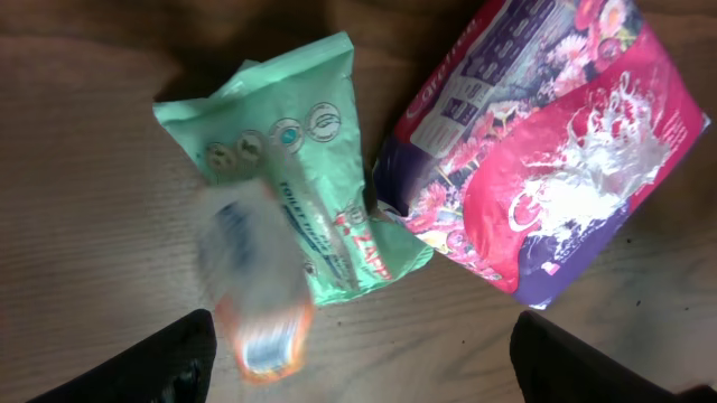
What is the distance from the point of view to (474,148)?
0.457 ft

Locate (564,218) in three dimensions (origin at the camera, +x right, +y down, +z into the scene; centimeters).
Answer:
(8.8, 0.7, 15.7)

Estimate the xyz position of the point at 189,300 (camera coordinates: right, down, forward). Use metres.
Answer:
(-0.091, 0.052, 0.191)

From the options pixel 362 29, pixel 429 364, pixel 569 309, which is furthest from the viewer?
pixel 569 309

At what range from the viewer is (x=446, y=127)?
0.468ft

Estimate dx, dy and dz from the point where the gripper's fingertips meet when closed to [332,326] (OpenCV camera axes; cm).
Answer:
(-1.7, 4.4, 13.2)

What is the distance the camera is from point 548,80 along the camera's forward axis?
0.443 ft

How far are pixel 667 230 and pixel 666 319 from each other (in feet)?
0.381

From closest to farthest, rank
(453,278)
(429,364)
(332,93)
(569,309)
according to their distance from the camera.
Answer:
(332,93) → (453,278) → (429,364) → (569,309)

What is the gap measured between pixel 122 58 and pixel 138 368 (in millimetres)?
126

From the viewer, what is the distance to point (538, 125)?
13.9cm

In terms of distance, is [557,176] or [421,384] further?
[421,384]

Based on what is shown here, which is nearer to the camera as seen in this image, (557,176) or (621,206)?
(557,176)

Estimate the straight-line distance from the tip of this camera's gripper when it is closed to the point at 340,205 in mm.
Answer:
61

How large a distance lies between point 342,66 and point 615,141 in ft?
0.373

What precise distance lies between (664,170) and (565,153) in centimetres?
7.3

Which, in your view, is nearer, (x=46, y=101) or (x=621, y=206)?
(x=46, y=101)

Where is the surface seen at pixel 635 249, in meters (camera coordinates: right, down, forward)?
(0.221, 0.038, 0.290)

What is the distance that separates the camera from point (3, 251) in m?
0.156

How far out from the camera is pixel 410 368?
26.6 cm

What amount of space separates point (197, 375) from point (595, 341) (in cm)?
35.5

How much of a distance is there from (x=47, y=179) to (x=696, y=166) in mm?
405

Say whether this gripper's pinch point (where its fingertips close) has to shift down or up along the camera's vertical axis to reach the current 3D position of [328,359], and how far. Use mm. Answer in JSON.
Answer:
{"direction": "down", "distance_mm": 70}

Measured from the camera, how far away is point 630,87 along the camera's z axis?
144 millimetres

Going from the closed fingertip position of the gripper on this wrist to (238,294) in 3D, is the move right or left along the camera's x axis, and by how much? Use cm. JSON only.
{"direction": "left", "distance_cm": 3.5}

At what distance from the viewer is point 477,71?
5.57 inches

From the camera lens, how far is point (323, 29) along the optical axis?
16.0 cm
